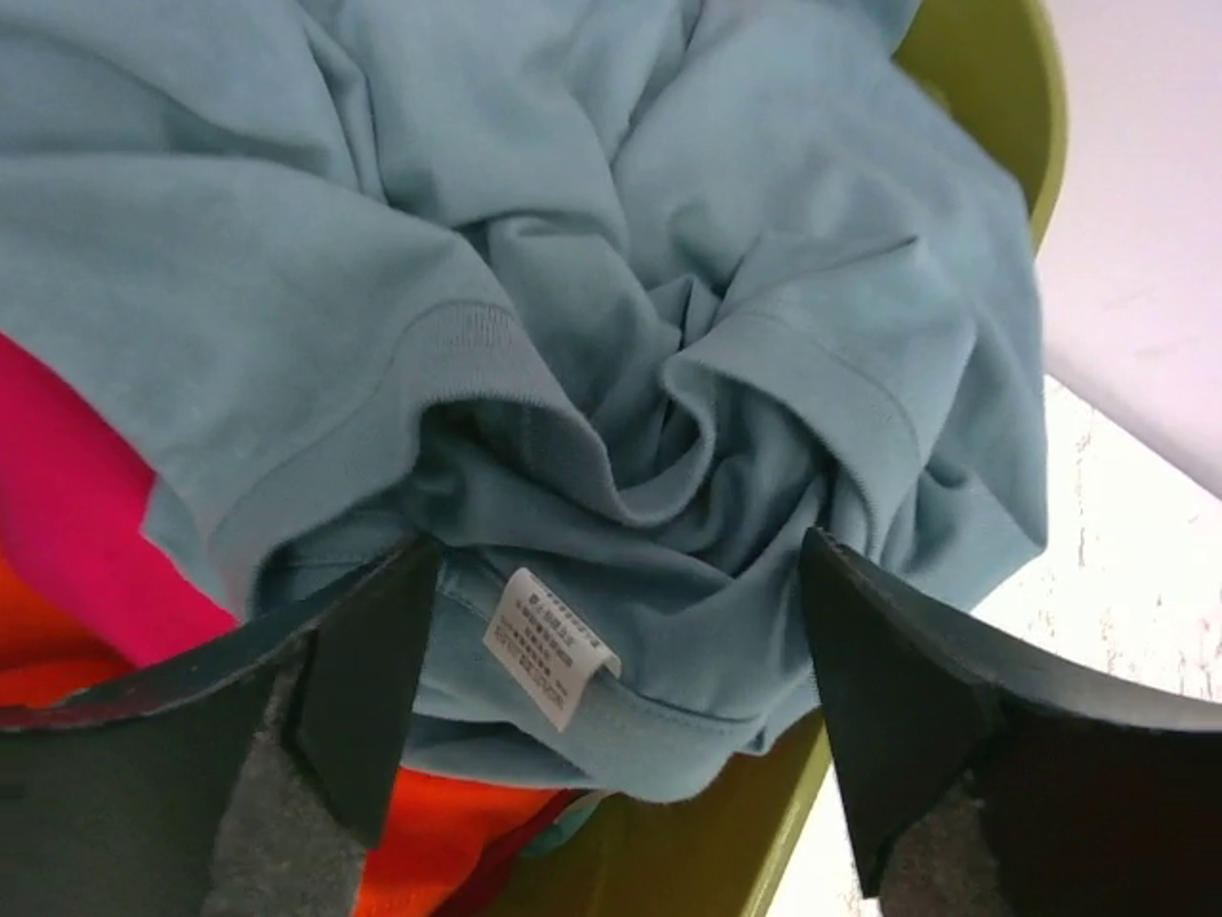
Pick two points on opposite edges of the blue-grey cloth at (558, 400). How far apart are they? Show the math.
Real span ≈ 21.5 cm
Opposite edges: (88, 400), (1039, 400)
Span in the image = 1039 − 88 = 951 px
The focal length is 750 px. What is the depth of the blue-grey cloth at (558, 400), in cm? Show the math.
Distance = focal length × real span ÷ span in the image = 750 × 21.5 ÷ 951 = 17.0 cm
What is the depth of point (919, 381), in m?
0.16
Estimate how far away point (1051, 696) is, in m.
0.07
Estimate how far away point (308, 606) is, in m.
0.11
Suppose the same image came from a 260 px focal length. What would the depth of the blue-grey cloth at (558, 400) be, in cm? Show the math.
Distance = focal length × real span ÷ span in the image = 260 × 21.5 ÷ 951 = 5.9 cm
